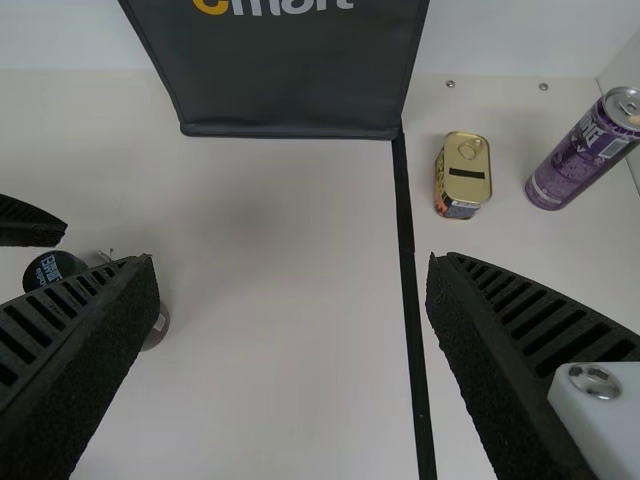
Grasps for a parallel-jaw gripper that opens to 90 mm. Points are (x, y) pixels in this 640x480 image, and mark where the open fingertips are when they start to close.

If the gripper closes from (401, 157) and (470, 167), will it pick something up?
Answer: No

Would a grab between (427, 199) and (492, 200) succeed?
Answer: Yes

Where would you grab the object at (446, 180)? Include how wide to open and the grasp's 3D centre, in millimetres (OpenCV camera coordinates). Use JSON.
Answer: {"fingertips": [[423, 170], [493, 188]], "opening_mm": 89, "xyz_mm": [173, -75, 493]}

